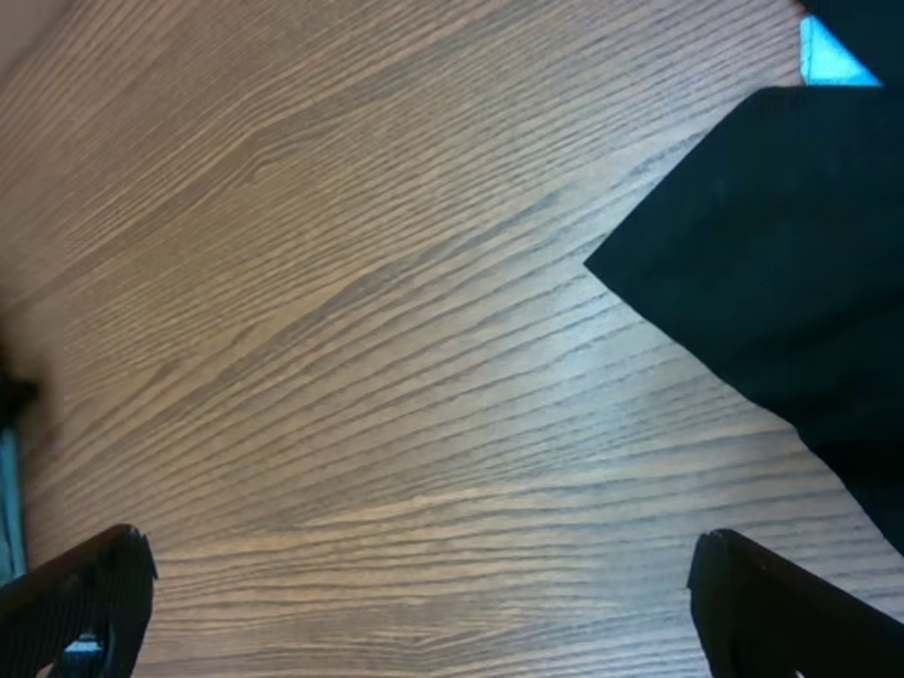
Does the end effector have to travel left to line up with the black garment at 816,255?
no
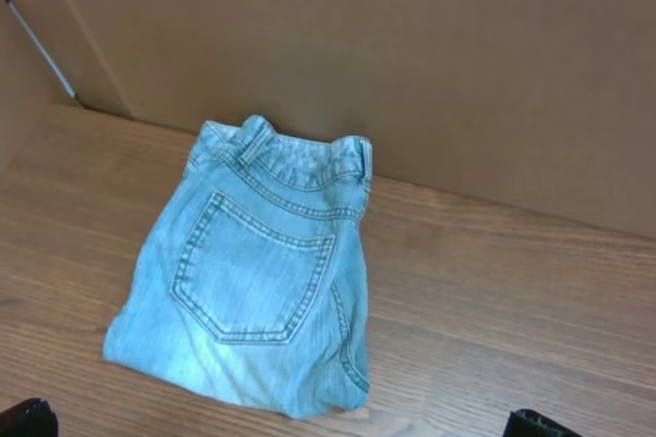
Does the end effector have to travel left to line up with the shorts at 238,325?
yes
